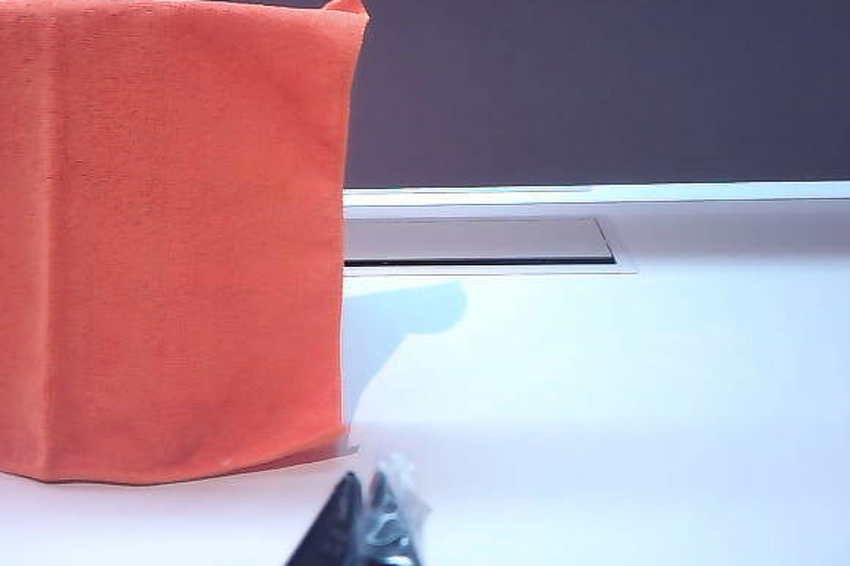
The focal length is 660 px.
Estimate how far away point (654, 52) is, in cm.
59.1
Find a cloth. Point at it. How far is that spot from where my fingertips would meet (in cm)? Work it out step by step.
Where the fingertips would meet: at (368, 484), depth ≈ 9.6 cm
Cloth: at (150, 145), depth ≈ 32.8 cm
Ahead = object depth − fingertip depth = 32.8 − 9.6 = 23.2 cm
Right of the fingertips ≈ -12.8 cm
Down from the fingertips ≈ -7.6 cm
Total distance = √(ahead² + right² + down²) = √(23.2² + (-12.8)² + (-7.6)²) = 27.6 cm
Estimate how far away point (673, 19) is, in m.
0.578
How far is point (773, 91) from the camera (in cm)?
60.1
